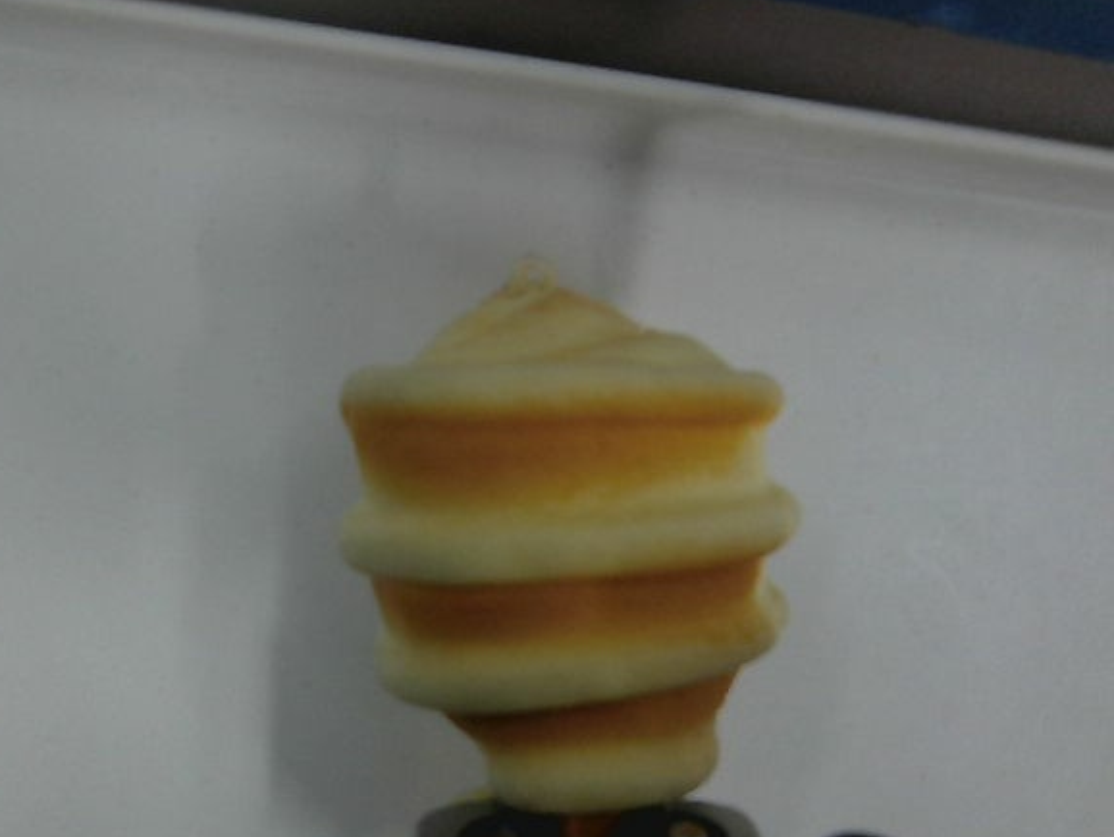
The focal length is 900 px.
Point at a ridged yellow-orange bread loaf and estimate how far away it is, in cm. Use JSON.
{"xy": [563, 529], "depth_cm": 10.3}
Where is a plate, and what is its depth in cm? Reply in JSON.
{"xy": [160, 215], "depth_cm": 15.5}
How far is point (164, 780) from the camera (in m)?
0.193
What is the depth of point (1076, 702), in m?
0.188
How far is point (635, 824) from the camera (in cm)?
11.6
